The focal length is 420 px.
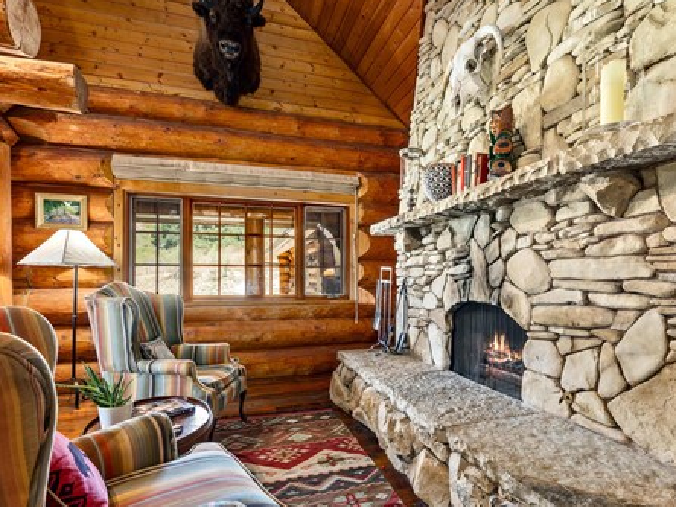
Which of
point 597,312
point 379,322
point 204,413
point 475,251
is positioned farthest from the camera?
point 379,322

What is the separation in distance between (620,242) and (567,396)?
78 cm

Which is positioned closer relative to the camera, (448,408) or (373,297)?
(448,408)

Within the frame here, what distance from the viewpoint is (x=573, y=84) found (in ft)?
6.79

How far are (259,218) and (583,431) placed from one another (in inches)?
142

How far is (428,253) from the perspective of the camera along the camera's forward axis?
10.8ft

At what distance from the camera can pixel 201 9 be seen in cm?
398

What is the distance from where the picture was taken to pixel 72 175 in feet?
12.8

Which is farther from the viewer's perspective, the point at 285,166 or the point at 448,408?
the point at 285,166

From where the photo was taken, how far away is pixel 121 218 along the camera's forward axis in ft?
13.1

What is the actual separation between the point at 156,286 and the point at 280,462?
7.73ft

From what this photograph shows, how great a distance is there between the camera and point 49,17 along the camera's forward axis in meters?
4.05

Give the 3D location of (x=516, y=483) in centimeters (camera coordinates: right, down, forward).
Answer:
(65, 83, 143)

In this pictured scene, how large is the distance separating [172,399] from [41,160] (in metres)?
2.69

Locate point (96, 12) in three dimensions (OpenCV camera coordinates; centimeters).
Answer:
(-219, -219, 415)

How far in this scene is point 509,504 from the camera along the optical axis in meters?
1.48

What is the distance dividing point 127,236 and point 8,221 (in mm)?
851

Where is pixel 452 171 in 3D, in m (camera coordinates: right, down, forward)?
(0.79, -0.55, 2.85)

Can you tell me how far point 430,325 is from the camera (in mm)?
3266

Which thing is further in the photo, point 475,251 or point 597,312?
point 475,251

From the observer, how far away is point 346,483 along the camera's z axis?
91.2 inches

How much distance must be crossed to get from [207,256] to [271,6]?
2.73m

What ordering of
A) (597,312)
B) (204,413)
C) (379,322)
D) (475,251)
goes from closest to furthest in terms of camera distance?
(597,312) → (204,413) → (475,251) → (379,322)
